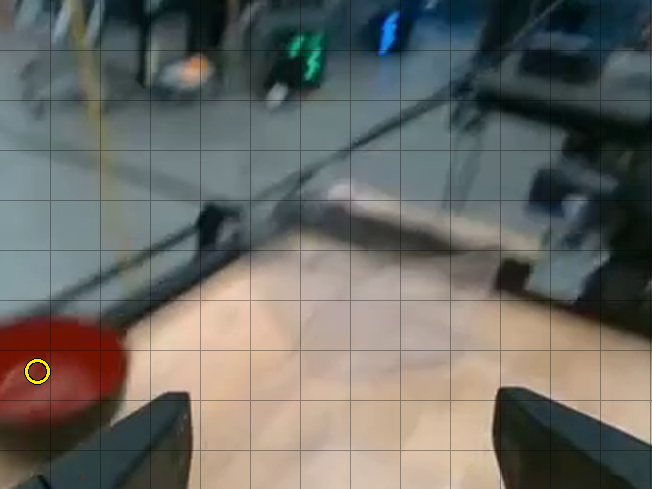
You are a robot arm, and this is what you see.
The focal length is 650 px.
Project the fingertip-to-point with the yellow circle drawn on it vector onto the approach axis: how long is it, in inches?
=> 11.7 in.
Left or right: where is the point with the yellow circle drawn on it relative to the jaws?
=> Left.
